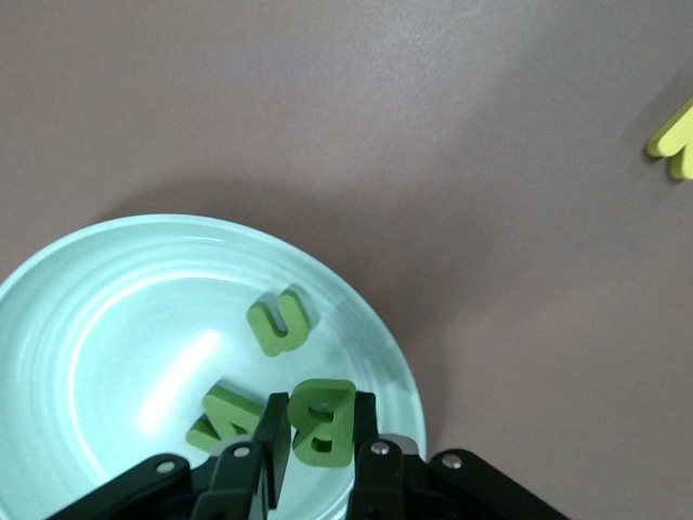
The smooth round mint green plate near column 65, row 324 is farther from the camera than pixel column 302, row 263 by 26 millimetres.
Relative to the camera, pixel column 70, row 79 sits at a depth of 172 millimetres.
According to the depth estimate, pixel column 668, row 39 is 158 millimetres from the camera.
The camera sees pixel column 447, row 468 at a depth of 105 millimetres.
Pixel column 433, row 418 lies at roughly 199 millimetres from the camera.
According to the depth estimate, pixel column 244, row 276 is 179 millimetres from the camera.
